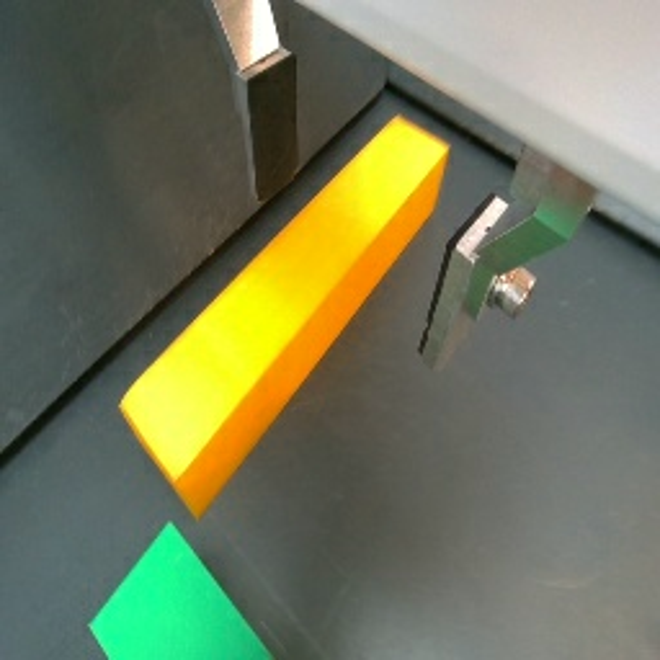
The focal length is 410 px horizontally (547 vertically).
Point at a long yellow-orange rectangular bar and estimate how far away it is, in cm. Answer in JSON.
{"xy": [199, 408], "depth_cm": 15.8}
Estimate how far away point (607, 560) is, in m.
0.174
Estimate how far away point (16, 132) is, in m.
0.174
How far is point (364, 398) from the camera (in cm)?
20.4
